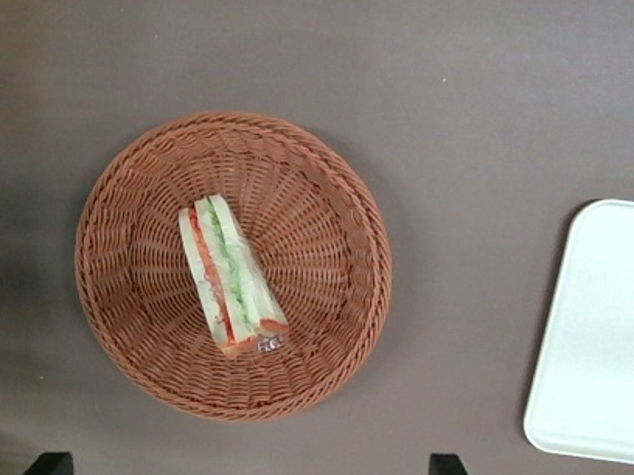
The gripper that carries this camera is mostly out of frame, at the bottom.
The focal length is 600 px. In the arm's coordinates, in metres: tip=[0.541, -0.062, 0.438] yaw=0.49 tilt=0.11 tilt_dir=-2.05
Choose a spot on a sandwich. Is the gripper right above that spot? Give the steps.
Sandwich: pixel (230, 280)
Going straight down, the gripper lands at: (325, 225)
Error right in the picture ≈ -0.078 m
Error up in the picture ≈ -0.036 m
Picture right, in the arm's axes = (cos(yaw), sin(yaw)) = (cos(0.49), sin(0.49)) = (0.882, 0.471)
Picture up, in the arm's axes = (-sin(yaw), cos(yaw)) = (-0.471, 0.882)
Move = error right * picture right + error up * picture up = -0.078 * (0.882, 0.471) + (-0.036) * (-0.471, 0.882) = (-0.052, -0.068) m
New position = tip + move = (0.541, -0.062) + (-0.052, -0.068) = (0.489, -0.130) m
Distance to move = sqrt((-0.052)^2 + (-0.068)^2) = 0.086 m
Lined up (within 0.02 m)? 0.086 >= 0.02, so no
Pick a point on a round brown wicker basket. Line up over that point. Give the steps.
Round brown wicker basket: pixel (132, 185)
Going straight down, the gripper lands at: (325, 225)
Error right in the picture ≈ -0.178 m
Error up in the picture ≈ 0.040 m
Picture right, in the arm's axes = (cos(yaw), sin(yaw)) = (cos(0.49), sin(0.49)) = (0.882, 0.471)
Picture up, in the arm's axes = (-sin(yaw), cos(yaw)) = (-0.471, 0.882)
Move = error right * picture right + error up * picture up = -0.178 * (0.882, 0.471) + 0.040 * (-0.471, 0.882) = (-0.176, -0.049) m
New position = tip + move = (0.541, -0.062) + (-0.176, -0.049) = (0.365, -0.111) m
Distance to move = sqrt((-0.176)^2 + (-0.049)^2) = 0.183 m
Already lined up (within 0.02 m)? 0.183 >= 0.02, so no
